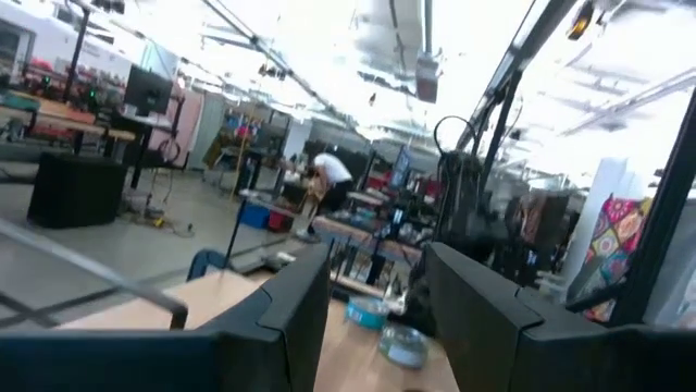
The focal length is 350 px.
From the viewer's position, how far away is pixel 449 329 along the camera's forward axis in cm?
8.8

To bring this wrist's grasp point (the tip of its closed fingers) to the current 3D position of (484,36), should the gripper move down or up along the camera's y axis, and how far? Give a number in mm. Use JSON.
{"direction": "up", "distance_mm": 1679}

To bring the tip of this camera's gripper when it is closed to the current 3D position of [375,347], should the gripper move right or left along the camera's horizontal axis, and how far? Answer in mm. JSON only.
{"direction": "right", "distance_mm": 34}

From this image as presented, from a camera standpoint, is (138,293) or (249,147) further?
(249,147)

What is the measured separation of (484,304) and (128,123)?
4.594 metres

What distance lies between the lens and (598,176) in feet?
13.751

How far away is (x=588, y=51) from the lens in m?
3.623

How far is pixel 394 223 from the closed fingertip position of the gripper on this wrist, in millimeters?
1845

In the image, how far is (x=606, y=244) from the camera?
3558mm

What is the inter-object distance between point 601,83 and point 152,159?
5.392m

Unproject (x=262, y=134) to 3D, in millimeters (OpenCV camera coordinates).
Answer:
(-1236, -916, 4983)

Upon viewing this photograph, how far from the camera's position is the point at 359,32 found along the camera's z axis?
429.6cm

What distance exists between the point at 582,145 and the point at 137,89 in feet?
17.590

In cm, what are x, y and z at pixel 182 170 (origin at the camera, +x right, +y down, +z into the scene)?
(-236.8, -40.7, 495.0)

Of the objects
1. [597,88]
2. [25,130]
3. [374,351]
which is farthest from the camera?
[597,88]

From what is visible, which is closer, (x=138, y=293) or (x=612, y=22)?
(x=138, y=293)

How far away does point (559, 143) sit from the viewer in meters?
4.578

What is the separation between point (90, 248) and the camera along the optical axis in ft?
8.642

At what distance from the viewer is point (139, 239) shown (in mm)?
3130

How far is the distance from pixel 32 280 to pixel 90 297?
35.1 centimetres

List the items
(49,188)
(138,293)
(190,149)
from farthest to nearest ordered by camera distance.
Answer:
(190,149)
(49,188)
(138,293)

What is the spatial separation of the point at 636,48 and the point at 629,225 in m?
1.723

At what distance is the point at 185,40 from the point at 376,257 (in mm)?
4291

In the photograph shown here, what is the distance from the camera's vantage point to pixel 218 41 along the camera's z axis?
4726 mm

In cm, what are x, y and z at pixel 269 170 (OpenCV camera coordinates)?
(-114.1, -40.7, 497.4)

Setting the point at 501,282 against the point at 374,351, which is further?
the point at 374,351

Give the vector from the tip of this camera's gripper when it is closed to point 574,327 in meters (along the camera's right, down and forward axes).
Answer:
(0.027, 0.002, -0.052)
